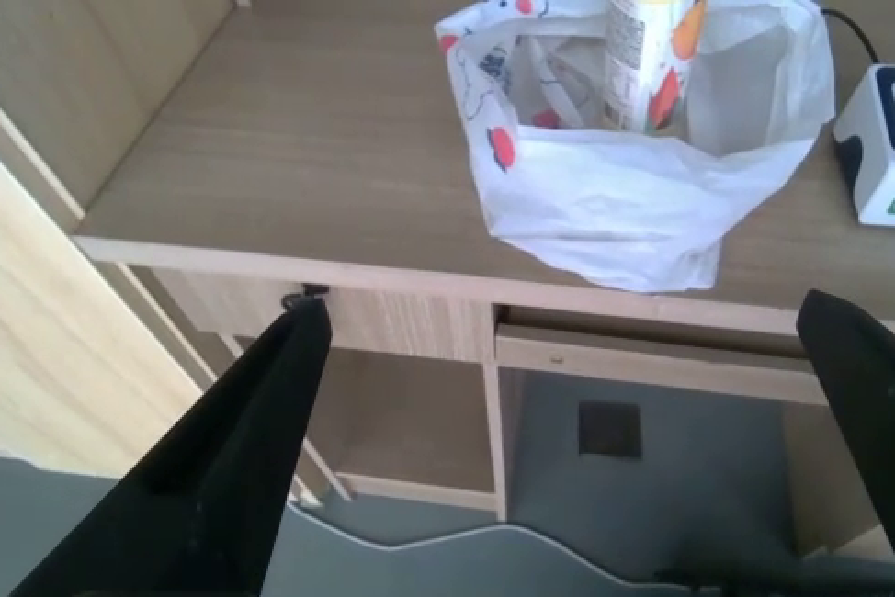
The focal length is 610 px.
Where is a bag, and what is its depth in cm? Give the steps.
Location: (634, 157)
Edge pixels: (467, 146), (811, 146)
Size in pixels = 811 - 467 = 344 px
Physical size ≈ 23.0 cm
Depth = focal length · physical size / size in pixels = 610 · 23.0 / 344 = 40.8 cm
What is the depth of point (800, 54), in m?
0.466
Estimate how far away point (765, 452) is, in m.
1.109
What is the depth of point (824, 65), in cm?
45.2
